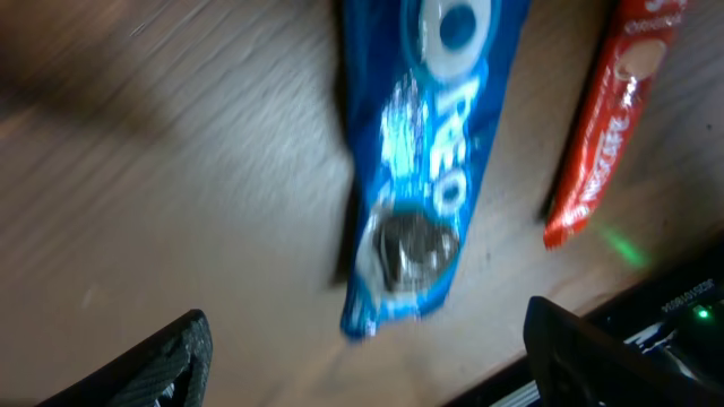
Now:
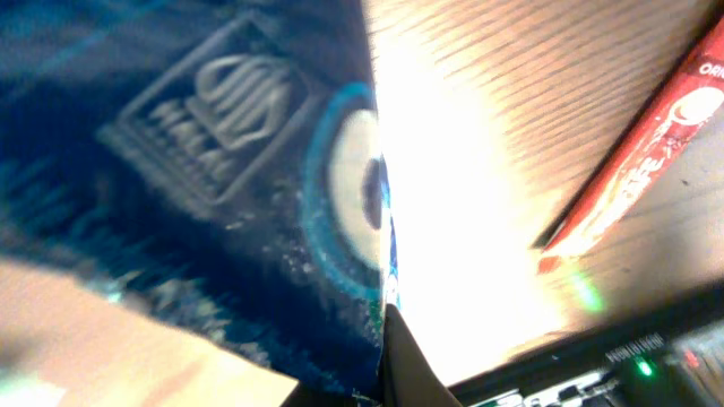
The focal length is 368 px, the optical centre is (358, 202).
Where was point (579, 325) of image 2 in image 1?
[627, 282]
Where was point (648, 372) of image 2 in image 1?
[707, 316]
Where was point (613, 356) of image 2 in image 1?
[667, 307]
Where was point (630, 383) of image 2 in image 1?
[689, 329]
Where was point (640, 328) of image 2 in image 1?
[689, 274]
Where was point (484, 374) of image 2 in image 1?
hidden
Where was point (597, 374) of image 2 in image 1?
[655, 326]
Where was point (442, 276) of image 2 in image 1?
[488, 270]
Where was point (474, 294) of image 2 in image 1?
[521, 279]
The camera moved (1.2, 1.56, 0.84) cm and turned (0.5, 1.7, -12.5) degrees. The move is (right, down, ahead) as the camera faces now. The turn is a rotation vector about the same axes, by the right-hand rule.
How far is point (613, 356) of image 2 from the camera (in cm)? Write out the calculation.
In image 1: (667, 307)
Lens distortion: small
Corrected for the turn = (667, 307) rotated by (-0.5, -1.7, 12.5) degrees = (620, 370)
Shift in y = 370 - 356 = 14 px
Pixels from centre = 370 - 202 = 168 px
Depth = (focal length * move down - pixels from centre * move ahead) / shift = (368 * 1.56 - 168 * 0.84) / 14 = (574.08 - 141.12) / 14 = 432.96 / 14 = 30.9 cm
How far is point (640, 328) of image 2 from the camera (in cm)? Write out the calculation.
In image 1: (689, 274)
Lens distortion: small
Corrected for the turn = (689, 274) rotated by (-0.5, -1.7, 12.5) degrees = (648, 343)
Shift in y = 343 - 328 = 15 px
Pixels from centre = 343 - 202 = 141 px
Depth = (focal length * move down - pixels from centre * move ahead) / shift = (368 * 1.56 - 141 * 0.84) / 15 = (574.08 - 118.44) / 15 = 455.64 / 15 = 30.4 cm
